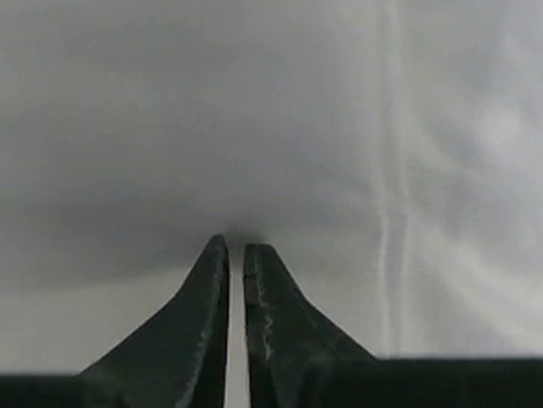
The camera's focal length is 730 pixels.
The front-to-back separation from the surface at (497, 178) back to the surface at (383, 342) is 2.8 cm.
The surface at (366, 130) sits 13.0 cm from the camera.
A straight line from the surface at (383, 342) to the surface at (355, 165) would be 4.6 cm long.
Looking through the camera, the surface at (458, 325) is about 15.4 cm away.
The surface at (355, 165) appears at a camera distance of 13.4 cm.
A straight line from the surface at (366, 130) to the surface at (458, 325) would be 5.1 cm long.
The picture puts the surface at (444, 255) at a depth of 14.4 cm.
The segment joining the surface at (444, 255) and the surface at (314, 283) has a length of 2.8 cm.
